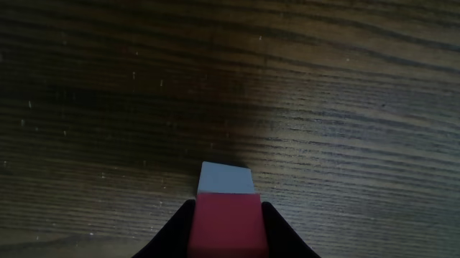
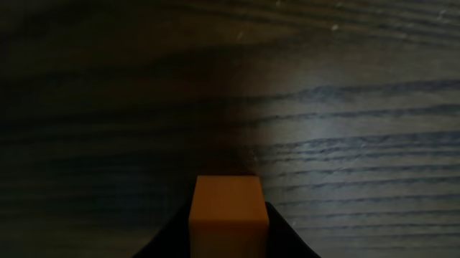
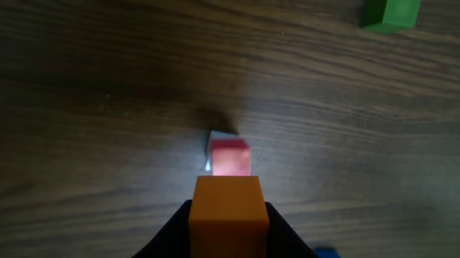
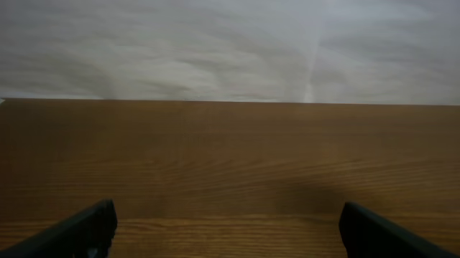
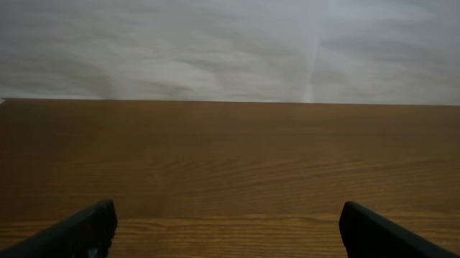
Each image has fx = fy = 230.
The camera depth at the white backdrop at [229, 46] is 0.580 m.
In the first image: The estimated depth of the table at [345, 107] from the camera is 0.115 m.
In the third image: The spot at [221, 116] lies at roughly 0.199 m from the camera.
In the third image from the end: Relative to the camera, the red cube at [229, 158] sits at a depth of 0.157 m.
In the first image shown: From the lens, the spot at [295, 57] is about 0.107 m away.
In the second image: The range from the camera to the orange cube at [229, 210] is 0.079 m.
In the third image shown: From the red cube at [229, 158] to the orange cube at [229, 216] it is 0.083 m.
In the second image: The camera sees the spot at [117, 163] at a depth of 0.093 m.
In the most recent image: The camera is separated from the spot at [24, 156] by 0.408 m.
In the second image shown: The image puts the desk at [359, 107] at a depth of 0.090 m.
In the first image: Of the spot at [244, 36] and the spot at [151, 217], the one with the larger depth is the spot at [151, 217].
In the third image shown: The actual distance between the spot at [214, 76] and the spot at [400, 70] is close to 0.167 m.
